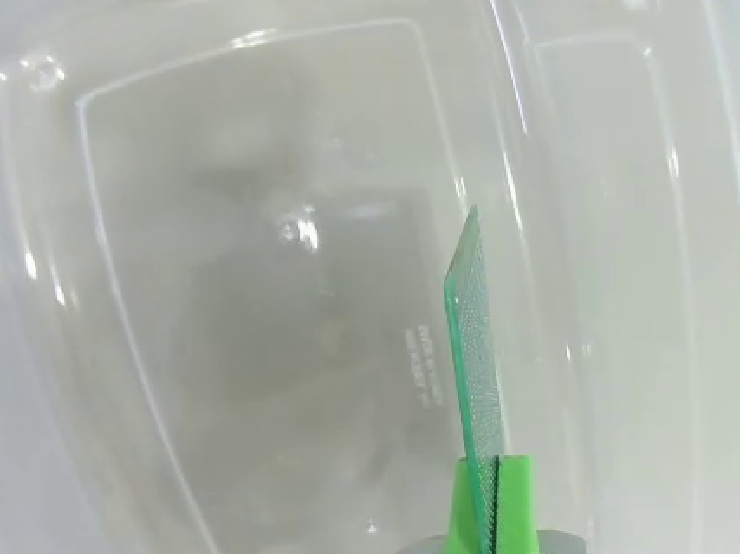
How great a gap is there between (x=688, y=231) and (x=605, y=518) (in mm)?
144

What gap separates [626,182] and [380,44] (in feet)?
0.292

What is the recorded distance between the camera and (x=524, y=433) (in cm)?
22.5

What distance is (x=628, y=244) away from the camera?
185 mm

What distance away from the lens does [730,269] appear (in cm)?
14.1

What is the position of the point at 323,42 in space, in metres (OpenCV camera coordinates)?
(-0.016, -0.075, 0.191)

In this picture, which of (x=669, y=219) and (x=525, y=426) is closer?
(x=669, y=219)

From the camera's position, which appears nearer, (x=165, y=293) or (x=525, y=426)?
(x=165, y=293)

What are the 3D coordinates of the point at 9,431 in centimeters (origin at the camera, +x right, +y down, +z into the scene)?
(-12.5, 5.0, 18.6)

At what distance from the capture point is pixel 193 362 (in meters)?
0.197

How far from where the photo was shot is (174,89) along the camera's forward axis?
0.605 ft

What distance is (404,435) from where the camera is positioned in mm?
215

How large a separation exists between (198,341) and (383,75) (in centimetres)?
10.4

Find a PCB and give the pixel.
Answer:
(475,355)

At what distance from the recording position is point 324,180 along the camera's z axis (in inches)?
7.78

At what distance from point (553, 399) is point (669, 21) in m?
0.144

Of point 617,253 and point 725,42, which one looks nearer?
point 725,42

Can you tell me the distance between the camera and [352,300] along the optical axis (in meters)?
0.205
